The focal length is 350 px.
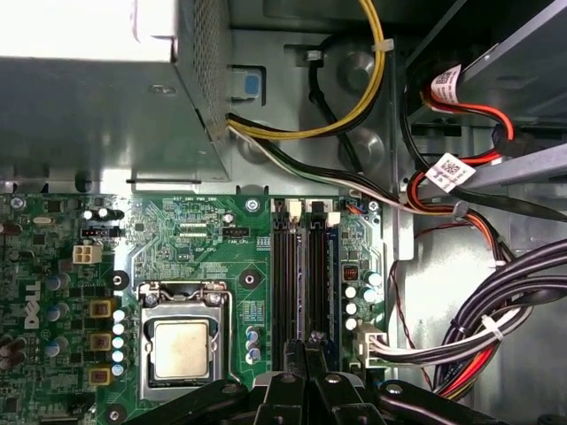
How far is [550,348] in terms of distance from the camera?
9.32 inches

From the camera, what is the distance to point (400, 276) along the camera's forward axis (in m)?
0.226

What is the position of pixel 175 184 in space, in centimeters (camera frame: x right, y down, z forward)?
(-6.4, -2.0, 21.0)

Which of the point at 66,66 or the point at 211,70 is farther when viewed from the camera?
the point at 211,70

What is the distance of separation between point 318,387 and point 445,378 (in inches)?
3.82

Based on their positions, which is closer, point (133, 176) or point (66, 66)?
point (66, 66)

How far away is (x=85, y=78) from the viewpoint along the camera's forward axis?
0.242 feet

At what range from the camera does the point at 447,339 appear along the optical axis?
0.171 m

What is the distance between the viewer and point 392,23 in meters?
0.213

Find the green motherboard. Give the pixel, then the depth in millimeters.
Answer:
[185, 230], 205 millimeters

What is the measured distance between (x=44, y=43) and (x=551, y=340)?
30.9 cm

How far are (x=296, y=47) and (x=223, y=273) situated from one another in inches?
5.94

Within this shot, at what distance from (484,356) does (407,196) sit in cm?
8.7

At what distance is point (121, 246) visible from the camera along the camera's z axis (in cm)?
20.1

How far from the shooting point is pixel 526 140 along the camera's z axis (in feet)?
0.460

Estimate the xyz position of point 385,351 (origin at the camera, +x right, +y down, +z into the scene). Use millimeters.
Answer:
(53, 69, 178)

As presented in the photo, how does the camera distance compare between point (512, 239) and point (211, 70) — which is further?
point (512, 239)

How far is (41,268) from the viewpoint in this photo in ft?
0.644
